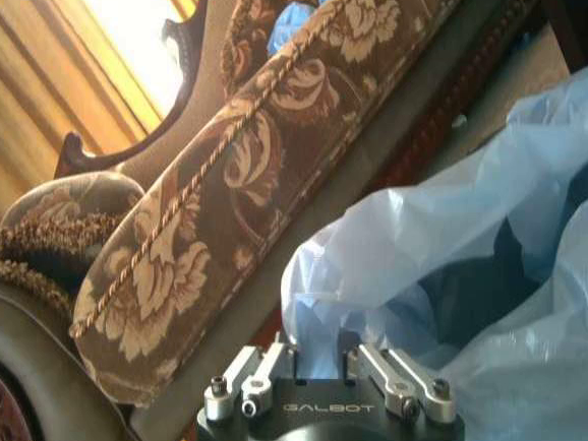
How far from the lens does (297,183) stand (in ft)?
2.165

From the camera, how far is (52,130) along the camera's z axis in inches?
72.11

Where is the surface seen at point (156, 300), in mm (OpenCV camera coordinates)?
(-233, 102, 563)

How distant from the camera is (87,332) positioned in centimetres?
54.3

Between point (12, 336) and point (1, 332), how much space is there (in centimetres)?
1.6

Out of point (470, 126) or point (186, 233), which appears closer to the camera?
point (186, 233)

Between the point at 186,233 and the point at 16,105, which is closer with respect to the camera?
the point at 186,233

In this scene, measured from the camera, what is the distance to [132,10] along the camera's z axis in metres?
1.934

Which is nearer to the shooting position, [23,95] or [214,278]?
[214,278]

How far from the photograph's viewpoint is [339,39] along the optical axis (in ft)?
2.374

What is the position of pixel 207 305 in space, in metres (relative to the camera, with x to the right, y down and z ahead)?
(-0.154, 0.113, 0.590)

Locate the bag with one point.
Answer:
(480, 290)

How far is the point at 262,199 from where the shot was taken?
2.078 feet

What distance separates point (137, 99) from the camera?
1.923 meters

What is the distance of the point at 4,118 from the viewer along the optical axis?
1797 millimetres

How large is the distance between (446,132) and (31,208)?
3.239 feet

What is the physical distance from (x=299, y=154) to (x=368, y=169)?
233 mm

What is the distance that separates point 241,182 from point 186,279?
16.6cm
